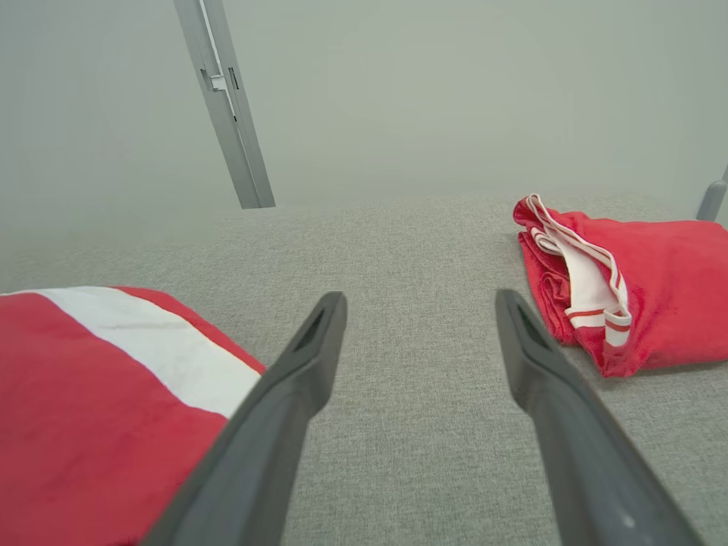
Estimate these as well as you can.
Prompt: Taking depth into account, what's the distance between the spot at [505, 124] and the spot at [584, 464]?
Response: ~738 millimeters

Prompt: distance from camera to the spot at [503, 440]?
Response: ~190 millimeters

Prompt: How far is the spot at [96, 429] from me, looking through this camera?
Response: ~159 millimeters

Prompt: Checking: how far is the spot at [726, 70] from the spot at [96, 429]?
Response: ~988 millimeters

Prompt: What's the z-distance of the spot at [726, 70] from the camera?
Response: ~596 millimeters

